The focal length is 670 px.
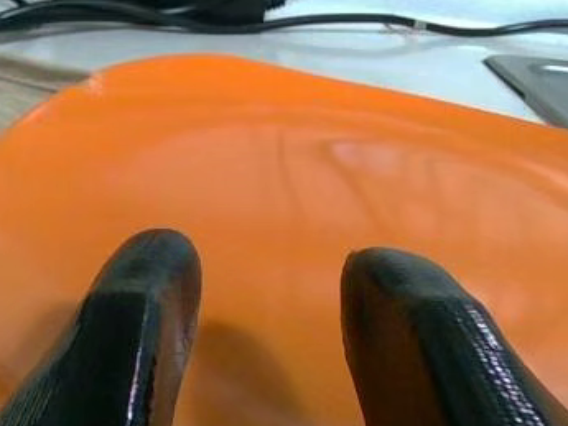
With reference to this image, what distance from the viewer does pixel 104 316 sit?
0.070 metres

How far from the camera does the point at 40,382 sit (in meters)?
0.064

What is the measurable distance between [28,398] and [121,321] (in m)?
0.012

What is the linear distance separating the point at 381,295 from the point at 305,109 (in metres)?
0.197

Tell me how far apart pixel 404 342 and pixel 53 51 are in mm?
321

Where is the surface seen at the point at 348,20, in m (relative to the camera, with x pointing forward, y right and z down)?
(0.458, 0.042, -0.129)

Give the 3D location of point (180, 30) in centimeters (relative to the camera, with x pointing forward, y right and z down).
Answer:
(41.6, -6.5, -11.4)

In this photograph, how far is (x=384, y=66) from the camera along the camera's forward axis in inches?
15.90

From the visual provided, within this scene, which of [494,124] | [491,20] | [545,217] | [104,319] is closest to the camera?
[104,319]

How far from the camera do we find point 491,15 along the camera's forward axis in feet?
1.612

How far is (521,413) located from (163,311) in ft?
0.122

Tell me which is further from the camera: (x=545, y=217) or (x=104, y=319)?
(x=545, y=217)

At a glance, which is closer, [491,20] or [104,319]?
[104,319]

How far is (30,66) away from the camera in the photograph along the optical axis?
0.278 metres

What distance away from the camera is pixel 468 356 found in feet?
0.230

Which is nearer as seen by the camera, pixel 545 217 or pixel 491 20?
pixel 545 217

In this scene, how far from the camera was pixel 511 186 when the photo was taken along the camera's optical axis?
25.0cm

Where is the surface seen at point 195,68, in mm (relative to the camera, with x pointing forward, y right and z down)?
(277, -37, -60)

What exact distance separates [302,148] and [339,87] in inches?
2.09

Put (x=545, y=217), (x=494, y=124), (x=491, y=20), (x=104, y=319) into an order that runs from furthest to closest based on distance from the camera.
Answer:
(x=491, y=20)
(x=494, y=124)
(x=545, y=217)
(x=104, y=319)

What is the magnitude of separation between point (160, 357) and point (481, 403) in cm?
3.2

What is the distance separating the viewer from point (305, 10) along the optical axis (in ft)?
1.522

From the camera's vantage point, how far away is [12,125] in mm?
221
